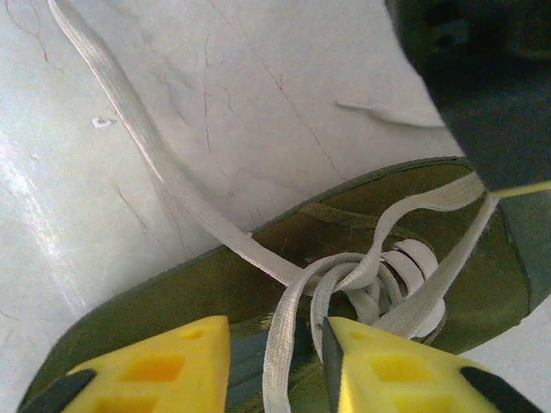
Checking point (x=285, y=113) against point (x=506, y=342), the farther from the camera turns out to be point (x=506, y=342).
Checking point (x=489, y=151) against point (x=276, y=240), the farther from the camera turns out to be point (x=276, y=240).
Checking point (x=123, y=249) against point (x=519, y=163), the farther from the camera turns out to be point (x=123, y=249).
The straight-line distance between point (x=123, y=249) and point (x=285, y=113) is 110 millimetres.
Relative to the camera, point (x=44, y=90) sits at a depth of 161 millimetres.
